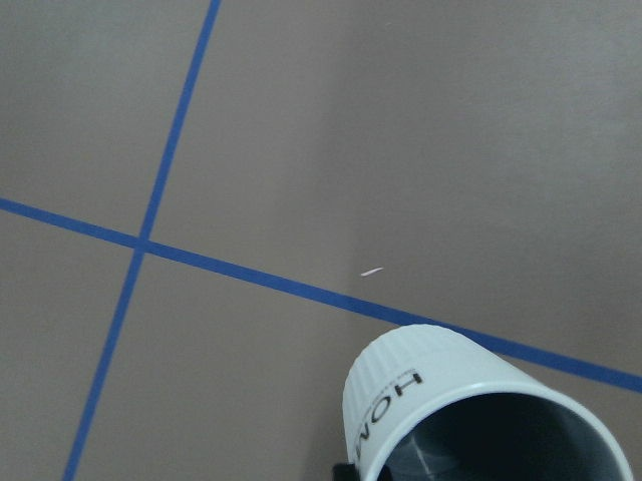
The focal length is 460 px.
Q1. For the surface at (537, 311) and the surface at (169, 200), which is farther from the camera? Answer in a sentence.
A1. Checking the surface at (537, 311) against the surface at (169, 200), the farther from the camera turns out to be the surface at (169, 200).

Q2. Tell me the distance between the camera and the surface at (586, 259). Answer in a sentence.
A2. In this image, the depth of the surface at (586, 259) is roughly 30.2 cm.

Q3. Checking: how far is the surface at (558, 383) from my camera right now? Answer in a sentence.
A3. From where the picture was taken, the surface at (558, 383) is about 29.3 cm away.

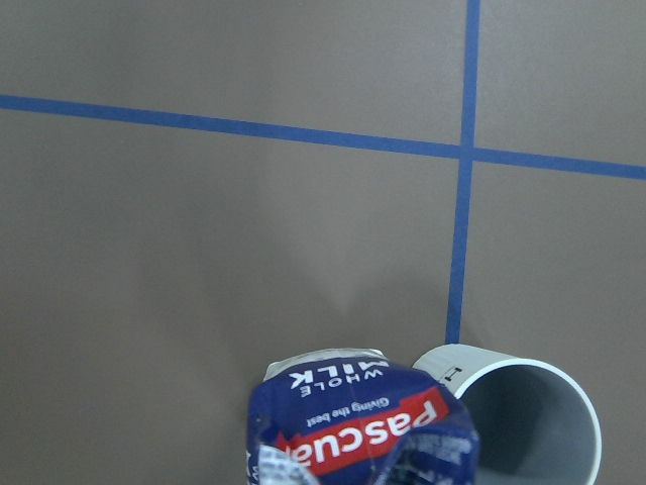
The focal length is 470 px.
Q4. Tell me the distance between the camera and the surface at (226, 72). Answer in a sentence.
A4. In this image, the depth of the surface at (226, 72) is roughly 32.9 cm.

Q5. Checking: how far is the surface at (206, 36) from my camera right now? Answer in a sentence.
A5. From where the picture was taken, the surface at (206, 36) is about 33.1 cm away.

